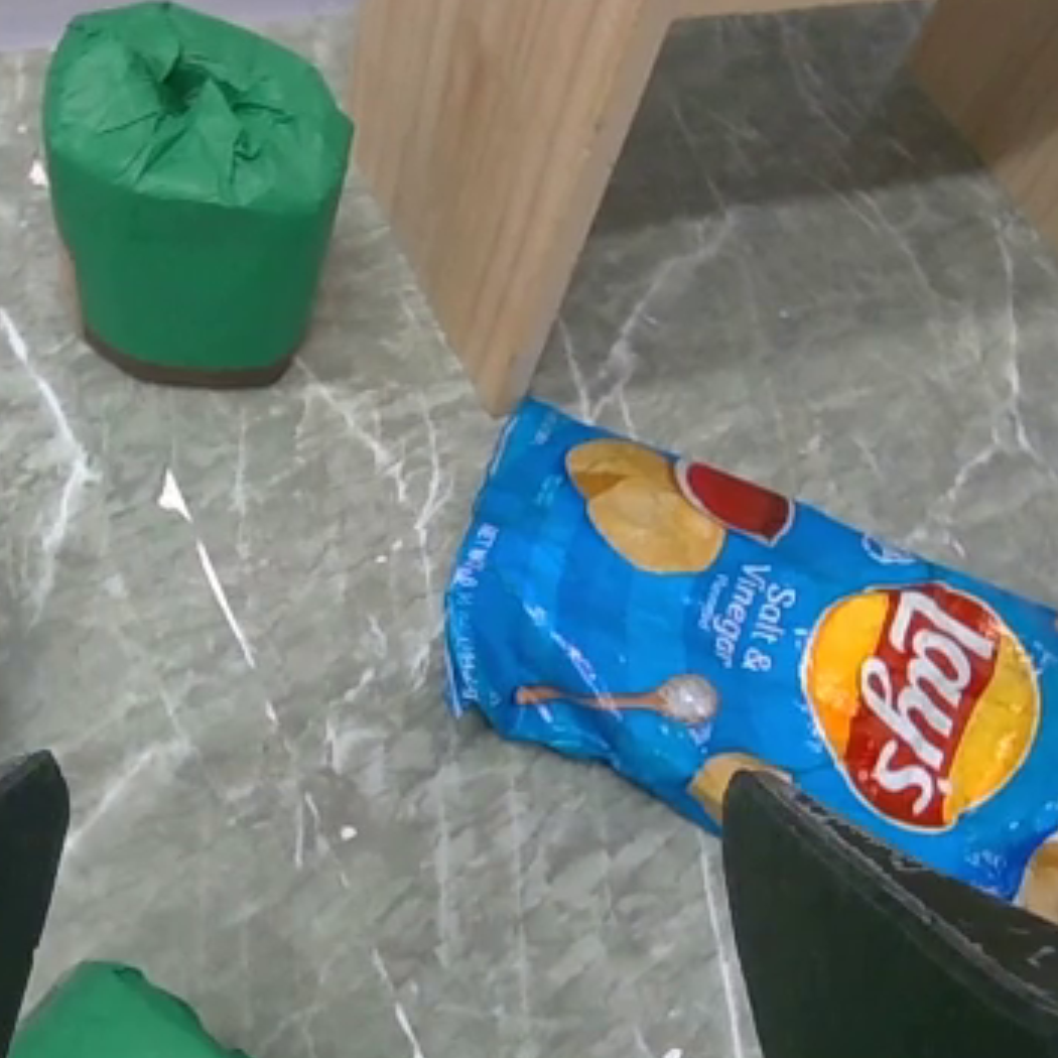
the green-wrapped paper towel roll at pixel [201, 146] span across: 11 cm
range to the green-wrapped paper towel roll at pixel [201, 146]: 43 cm
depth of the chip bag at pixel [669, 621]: 46 cm
